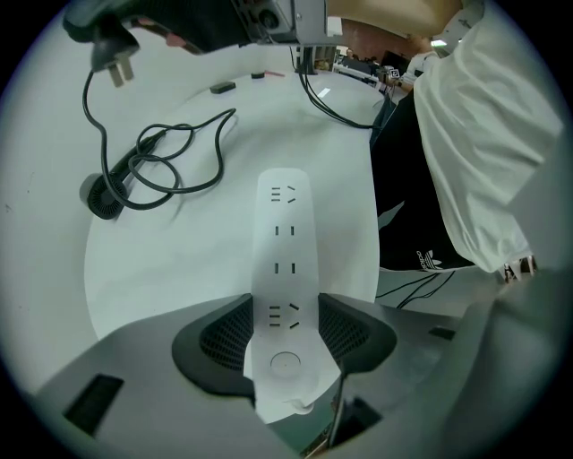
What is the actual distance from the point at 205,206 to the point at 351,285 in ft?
0.620

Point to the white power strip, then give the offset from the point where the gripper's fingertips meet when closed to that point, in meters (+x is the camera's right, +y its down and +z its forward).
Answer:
(285,260), offset (-0.009, -0.029, -0.007)

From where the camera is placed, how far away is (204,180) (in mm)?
163

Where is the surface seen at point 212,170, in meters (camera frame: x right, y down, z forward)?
(-0.105, -0.082, 0.169)

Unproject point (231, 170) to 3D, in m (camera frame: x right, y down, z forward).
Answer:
(-0.076, -0.079, 0.169)

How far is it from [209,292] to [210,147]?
0.215 m

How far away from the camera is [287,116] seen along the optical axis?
0.223 m

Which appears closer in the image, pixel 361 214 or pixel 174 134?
pixel 361 214

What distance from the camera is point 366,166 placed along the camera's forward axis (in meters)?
0.184

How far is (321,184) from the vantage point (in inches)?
6.53

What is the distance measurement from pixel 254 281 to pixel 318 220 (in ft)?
0.306

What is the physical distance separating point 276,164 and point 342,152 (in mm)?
109

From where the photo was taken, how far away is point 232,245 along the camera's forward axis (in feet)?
0.448

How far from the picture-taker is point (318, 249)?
13.8 centimetres

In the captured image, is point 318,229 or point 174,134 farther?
point 174,134

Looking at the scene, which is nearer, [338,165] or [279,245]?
[279,245]

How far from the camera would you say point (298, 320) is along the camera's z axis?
0.092 metres

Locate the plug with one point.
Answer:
(113, 64)

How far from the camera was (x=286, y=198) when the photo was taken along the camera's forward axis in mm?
115
